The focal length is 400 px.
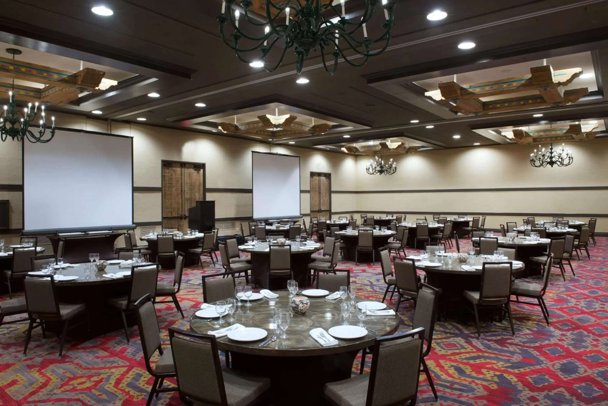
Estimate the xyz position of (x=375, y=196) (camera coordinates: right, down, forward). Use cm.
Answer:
(346, -31, 1919)

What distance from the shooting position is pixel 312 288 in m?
6.96

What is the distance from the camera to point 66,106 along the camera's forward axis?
897 cm

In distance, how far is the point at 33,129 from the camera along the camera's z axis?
29.1 feet

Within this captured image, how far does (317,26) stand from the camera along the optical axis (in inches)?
110

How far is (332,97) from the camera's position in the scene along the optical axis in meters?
8.48

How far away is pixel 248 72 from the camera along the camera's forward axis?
6754mm

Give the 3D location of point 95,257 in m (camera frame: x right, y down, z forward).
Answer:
(-2.68, 0.70, 5.10)

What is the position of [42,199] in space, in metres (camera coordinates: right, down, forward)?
(-5.95, -0.08, 9.04)

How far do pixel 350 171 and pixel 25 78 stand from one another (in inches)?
567

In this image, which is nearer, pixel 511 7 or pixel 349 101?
pixel 511 7

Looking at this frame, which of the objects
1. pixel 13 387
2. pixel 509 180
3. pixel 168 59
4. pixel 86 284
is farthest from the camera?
pixel 509 180

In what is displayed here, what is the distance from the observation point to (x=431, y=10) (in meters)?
4.41

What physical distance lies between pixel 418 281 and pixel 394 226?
7.97 meters

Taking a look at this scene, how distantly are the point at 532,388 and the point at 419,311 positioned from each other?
3.93ft

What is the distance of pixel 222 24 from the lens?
281 cm

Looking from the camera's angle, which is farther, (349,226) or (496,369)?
(349,226)

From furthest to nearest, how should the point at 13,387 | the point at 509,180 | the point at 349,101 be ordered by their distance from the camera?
the point at 509,180, the point at 349,101, the point at 13,387

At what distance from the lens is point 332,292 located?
4.10 metres

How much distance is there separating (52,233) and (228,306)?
8070 millimetres

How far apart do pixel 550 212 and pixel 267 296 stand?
15.0 m

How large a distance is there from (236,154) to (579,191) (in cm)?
1252

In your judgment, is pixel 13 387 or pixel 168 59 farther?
pixel 168 59
